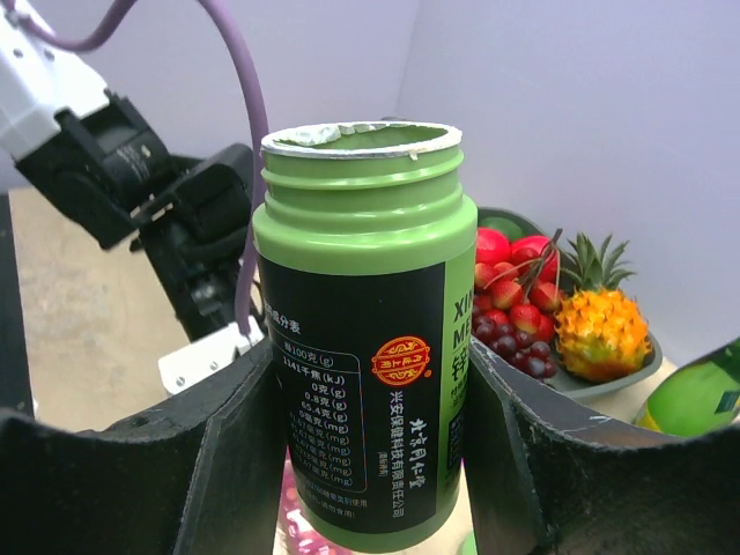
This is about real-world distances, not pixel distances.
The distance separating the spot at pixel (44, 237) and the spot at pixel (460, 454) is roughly 0.665 meters.
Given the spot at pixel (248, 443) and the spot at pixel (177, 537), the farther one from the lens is the spot at pixel (248, 443).
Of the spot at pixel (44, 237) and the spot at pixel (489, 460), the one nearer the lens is the spot at pixel (489, 460).
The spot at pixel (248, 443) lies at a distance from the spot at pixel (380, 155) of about 0.061 meters.
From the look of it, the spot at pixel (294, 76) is 0.813 meters from the camera.
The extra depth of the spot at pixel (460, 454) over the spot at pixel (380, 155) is 0.044 meters.
